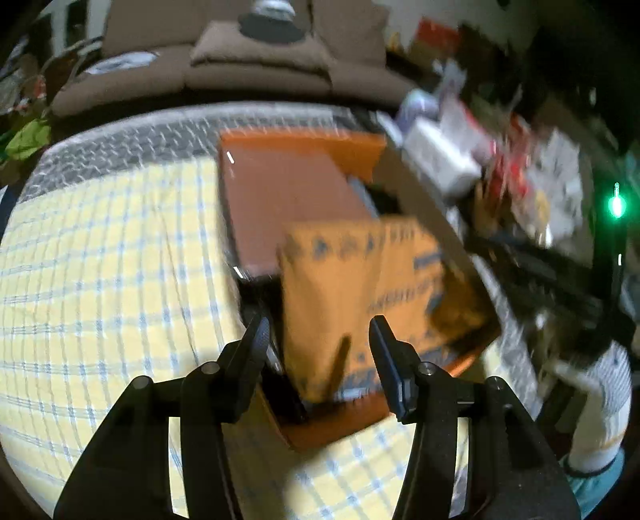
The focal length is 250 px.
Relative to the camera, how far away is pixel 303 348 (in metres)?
0.157

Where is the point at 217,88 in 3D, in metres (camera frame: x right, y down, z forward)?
(-0.372, -0.632, 0.701)

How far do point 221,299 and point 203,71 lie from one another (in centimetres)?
86.9

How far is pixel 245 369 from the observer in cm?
7.8

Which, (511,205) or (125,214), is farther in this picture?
(511,205)

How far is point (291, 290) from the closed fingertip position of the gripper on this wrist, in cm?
3.3

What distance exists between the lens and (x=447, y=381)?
2.61 inches

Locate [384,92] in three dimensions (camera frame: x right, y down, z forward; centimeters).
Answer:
(33.8, -84.1, 100.7)

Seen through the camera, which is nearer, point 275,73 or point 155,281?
point 155,281

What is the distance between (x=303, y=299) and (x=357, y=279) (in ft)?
0.139

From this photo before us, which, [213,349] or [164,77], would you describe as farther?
[164,77]

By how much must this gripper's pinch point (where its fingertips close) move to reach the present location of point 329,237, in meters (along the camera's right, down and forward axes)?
(0.008, -0.049, 0.026)

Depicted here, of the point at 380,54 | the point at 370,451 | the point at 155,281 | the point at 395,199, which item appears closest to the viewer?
the point at 370,451

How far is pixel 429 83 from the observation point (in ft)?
3.611

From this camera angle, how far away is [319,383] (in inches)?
6.12

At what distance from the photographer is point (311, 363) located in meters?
0.155

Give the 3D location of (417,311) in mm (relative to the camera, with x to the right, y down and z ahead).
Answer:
(92, 48, 211)

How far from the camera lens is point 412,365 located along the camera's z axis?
7.8cm

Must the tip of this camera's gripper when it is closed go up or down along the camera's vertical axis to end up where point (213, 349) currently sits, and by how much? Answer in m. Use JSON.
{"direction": "down", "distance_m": 0.050}

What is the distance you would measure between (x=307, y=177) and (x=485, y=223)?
0.338 metres

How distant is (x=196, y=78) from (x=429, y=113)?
78.9cm

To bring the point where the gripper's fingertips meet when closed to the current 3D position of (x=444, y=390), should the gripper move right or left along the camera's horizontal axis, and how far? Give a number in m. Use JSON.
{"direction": "right", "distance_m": 0.040}

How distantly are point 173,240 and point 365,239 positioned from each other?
216mm

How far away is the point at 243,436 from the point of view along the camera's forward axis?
0.170m

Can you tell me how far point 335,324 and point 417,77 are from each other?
62.99 inches

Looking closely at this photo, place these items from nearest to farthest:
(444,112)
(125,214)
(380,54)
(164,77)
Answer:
(125,214)
(444,112)
(164,77)
(380,54)

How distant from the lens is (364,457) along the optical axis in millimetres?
186
